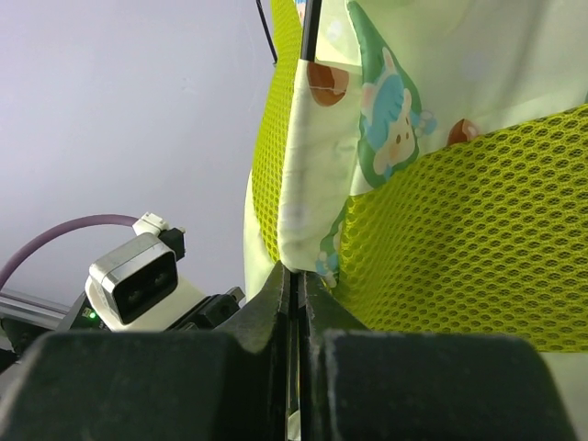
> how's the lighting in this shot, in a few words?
fairly bright, with some darker shadowed areas
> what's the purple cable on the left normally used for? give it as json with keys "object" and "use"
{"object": "purple cable", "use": "carrying power or signals"}
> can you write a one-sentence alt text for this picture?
a black gripper up against a yellow mesh and cartoon-print fabric item, with a device and a curved cable off to the left.
> Given the spot at [558, 223] and the point at [303, 184], return the one farther from the camera. Answer in a sentence.
The more distant is the spot at [558, 223].
